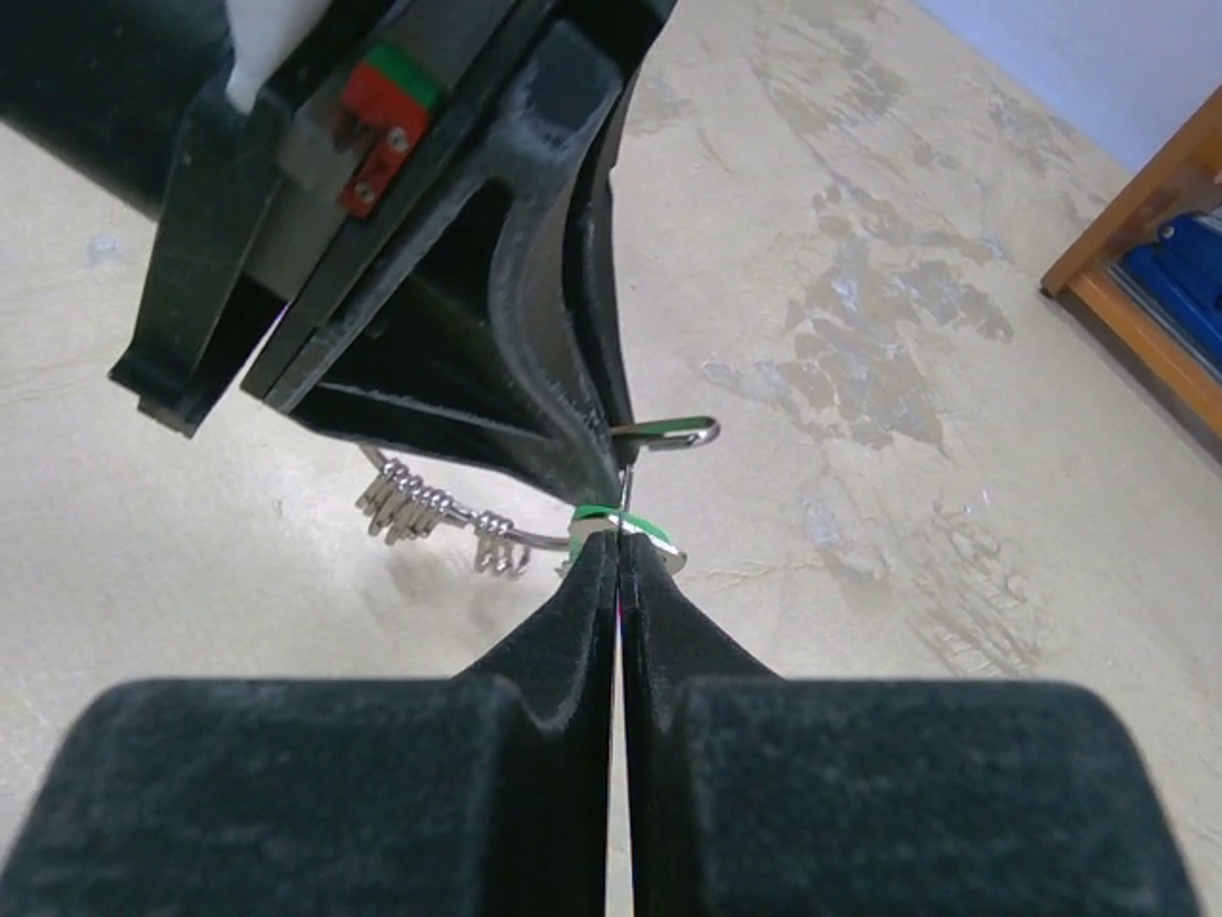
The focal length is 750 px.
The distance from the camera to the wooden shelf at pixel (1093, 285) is 14.6 in.
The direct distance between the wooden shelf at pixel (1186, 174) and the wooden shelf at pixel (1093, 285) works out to 2.3 in.
